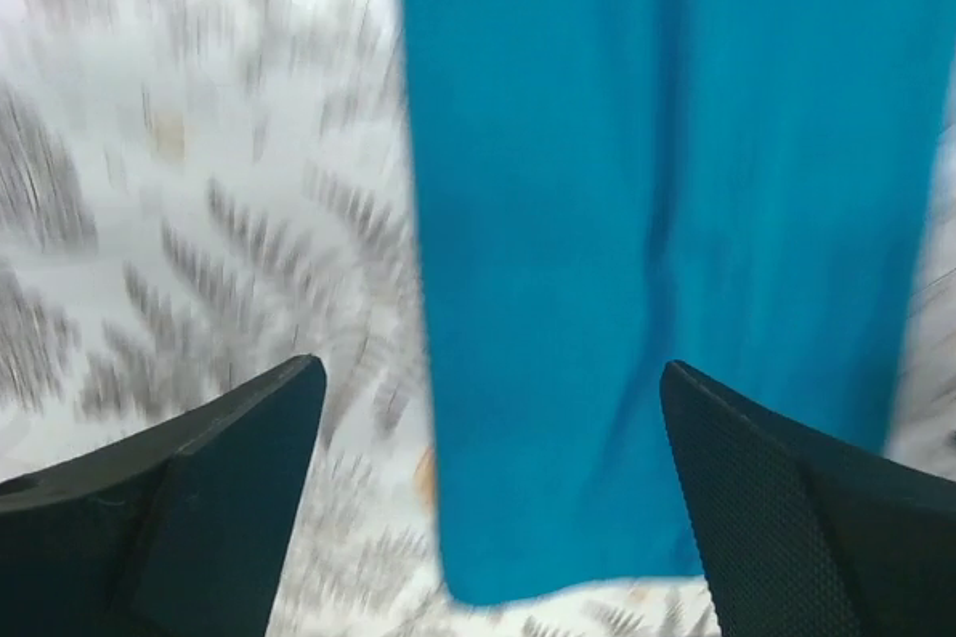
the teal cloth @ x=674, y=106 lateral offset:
right by 6.1 cm
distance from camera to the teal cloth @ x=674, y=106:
20.8 cm
